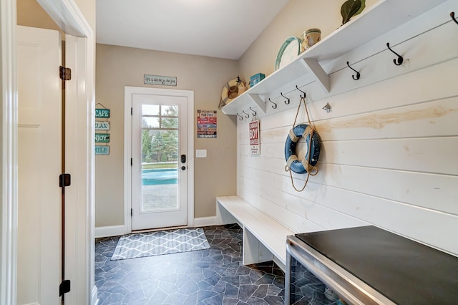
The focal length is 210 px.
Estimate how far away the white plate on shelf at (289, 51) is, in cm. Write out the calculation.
Endpoints: (300, 39), (274, 68)
Physical size ~ 33.1 cm
Size in pixels = sqrt((300 - 274)**2 + (68 - 39)**2) = 39 px
Depth = focal length * physical size / size in pixels = 210 * 33.1 / 39 = 178.2 cm
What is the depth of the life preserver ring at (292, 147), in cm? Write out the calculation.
Endpoints: (301, 123), (301, 174)
Physical size ~ 39.3 cm
Size in pixels = 174 - 123 = 51 px
Depth = focal length * physical size / size in pixels = 210 * 39.3 / 51 = 161.8 cm
